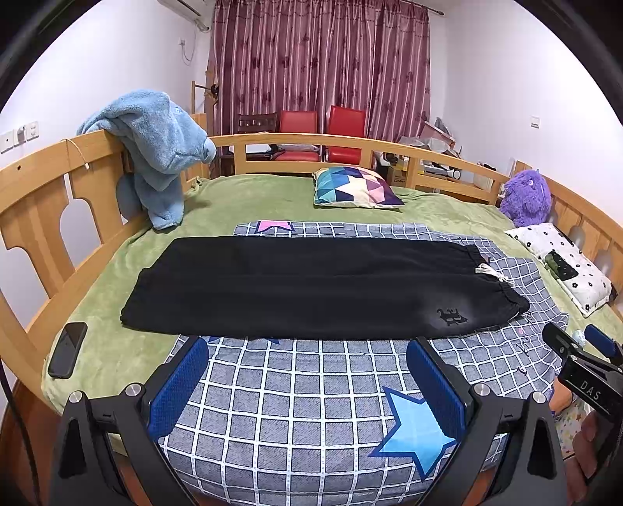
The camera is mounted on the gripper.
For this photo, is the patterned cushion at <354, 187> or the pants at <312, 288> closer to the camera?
I'd say the pants.
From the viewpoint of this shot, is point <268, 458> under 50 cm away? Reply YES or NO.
YES.
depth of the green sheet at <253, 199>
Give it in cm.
Estimated at 94.9 cm.
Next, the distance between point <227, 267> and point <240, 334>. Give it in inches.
~7.7 in
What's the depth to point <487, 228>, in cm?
It's 92.9 cm away.
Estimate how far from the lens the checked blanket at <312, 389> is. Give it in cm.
That's 31.9 cm.
